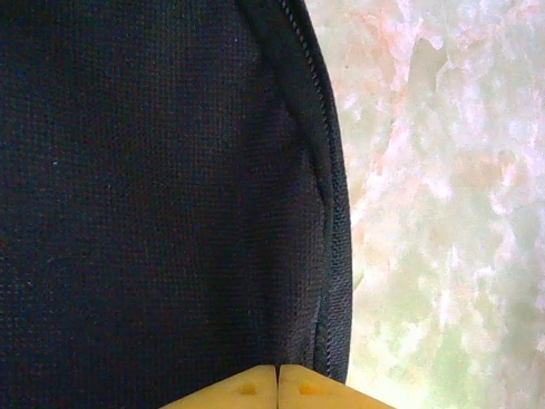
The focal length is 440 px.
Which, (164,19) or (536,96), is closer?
(164,19)

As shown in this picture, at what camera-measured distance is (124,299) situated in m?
0.122

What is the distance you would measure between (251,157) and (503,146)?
243 millimetres

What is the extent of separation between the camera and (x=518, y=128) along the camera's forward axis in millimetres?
326

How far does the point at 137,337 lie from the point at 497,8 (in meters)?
0.338

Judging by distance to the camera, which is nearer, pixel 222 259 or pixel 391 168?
pixel 222 259

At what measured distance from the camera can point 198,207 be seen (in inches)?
5.36

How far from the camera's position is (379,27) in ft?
0.824

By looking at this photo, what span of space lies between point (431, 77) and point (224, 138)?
18.4 cm

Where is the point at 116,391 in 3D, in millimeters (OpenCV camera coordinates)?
(-43, 51, 117)

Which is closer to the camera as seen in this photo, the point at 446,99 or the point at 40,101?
the point at 40,101

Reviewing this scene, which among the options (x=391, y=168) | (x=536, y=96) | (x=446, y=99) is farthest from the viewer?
(x=536, y=96)

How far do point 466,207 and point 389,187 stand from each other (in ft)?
0.236

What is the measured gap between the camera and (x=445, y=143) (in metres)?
0.275

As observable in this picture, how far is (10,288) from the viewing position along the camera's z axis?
0.112 metres

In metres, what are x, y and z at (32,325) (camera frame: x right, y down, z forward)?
(-0.063, 0.032, 0.112)

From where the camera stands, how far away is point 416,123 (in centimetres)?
26.1

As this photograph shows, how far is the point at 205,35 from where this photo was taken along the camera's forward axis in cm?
14.3

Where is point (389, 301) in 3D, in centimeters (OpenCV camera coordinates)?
(6.4, 5.3, 23.6)

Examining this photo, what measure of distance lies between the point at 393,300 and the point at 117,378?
0.163 meters

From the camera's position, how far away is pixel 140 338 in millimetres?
122

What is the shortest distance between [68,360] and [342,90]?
0.588 ft

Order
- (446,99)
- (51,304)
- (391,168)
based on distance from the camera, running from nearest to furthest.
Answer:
(51,304)
(391,168)
(446,99)
